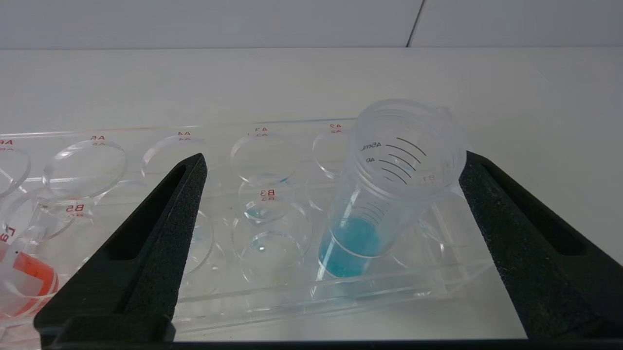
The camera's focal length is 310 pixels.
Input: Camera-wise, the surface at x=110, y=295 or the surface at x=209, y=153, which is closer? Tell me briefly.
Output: Pretty sure it's the surface at x=110, y=295.
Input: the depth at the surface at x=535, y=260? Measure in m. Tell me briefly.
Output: 0.075 meters, roughly.
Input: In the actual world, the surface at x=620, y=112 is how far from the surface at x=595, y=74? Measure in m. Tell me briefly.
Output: My estimate is 0.065 meters.
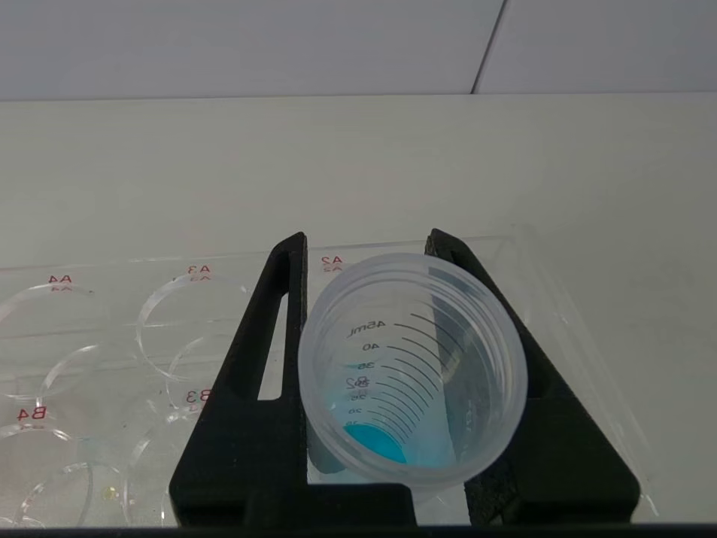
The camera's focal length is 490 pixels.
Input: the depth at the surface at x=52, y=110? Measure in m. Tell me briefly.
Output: 0.278 meters, roughly.
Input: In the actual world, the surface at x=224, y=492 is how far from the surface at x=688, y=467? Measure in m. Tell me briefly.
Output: My estimate is 0.216 meters.
